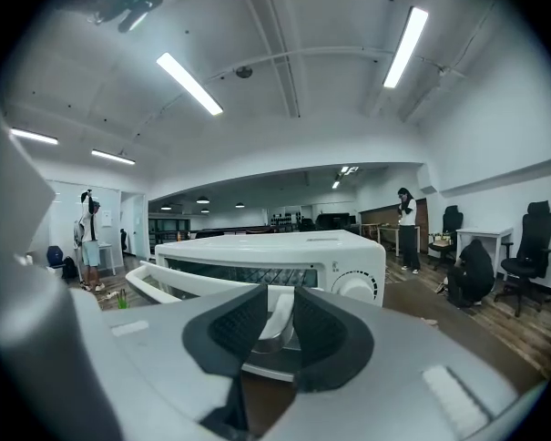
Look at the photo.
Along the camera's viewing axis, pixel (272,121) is 260 cm out.
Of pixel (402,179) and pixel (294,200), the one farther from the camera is pixel (294,200).
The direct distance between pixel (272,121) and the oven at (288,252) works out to 327 cm.
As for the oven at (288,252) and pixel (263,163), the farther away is pixel (263,163).
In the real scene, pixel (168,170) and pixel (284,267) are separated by 493 cm, point to point.
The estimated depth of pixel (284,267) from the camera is 17 cm.
